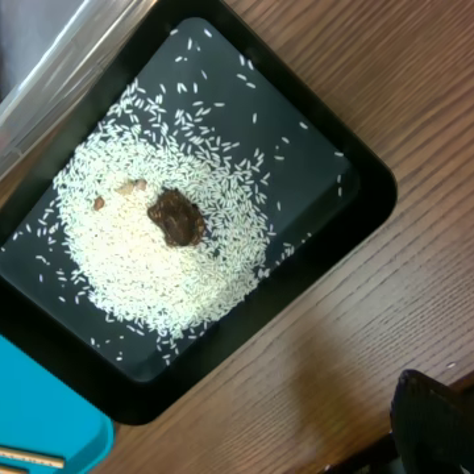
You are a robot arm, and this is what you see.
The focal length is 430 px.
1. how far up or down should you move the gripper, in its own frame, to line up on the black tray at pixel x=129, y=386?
down by 19.9 centimetres
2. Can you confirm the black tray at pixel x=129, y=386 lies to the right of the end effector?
no
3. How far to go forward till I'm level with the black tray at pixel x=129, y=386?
20.7 centimetres
